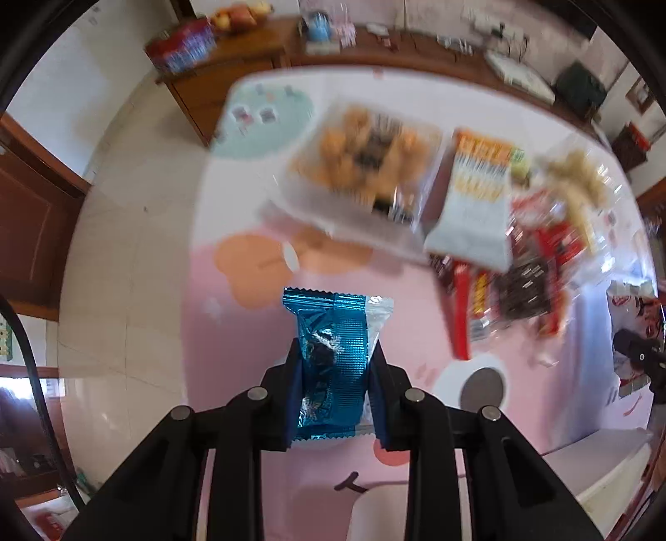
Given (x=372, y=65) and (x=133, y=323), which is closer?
(x=372, y=65)

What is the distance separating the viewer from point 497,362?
0.464ft

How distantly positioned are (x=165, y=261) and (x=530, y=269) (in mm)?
1104

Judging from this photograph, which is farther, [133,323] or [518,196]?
[133,323]

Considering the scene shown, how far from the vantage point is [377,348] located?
0.108 m

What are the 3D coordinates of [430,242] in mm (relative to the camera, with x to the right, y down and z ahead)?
(53, -21, 130)

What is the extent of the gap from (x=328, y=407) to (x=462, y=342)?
0.090 m

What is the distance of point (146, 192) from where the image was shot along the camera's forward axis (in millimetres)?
980

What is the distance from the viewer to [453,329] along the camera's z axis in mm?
148

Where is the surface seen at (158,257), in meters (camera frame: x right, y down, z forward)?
(-0.723, -0.102, 0.891)

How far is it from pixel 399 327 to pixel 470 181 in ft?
0.324

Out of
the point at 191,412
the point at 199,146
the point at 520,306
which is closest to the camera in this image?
the point at 191,412

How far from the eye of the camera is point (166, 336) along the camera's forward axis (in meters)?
0.819

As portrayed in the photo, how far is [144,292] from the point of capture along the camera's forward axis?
86.3cm

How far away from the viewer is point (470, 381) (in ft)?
0.459

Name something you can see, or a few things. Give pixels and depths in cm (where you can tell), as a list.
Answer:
- blue foil snack packet [329, 308]: 10.5 cm
- white-orange packet [475, 196]: 12.3 cm
- pink cartoon tablecloth [233, 341]: 15.3 cm
- wooden sideboard [233, 54]

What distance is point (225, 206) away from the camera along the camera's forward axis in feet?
0.575

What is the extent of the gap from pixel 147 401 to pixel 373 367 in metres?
1.122
